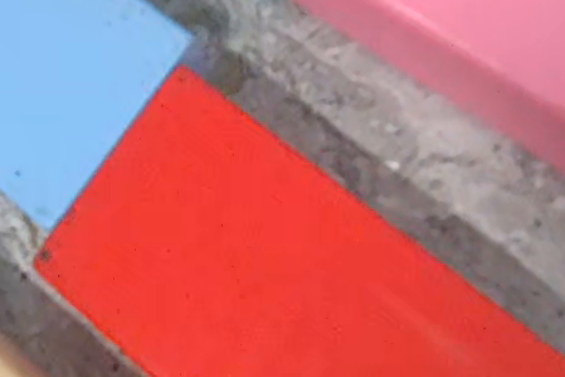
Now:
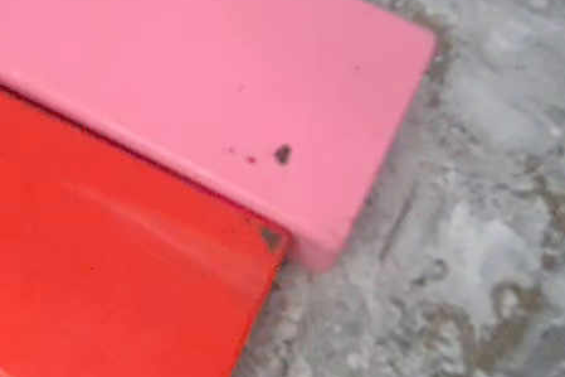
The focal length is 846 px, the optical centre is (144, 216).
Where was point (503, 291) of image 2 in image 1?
out of view
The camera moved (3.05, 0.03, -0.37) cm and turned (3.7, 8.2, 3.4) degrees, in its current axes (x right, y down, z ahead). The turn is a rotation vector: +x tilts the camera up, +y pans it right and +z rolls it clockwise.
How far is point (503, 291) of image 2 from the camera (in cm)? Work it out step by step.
Match in image 1: out of view, so can't triangulate
Estimated depth: about 10.7 cm
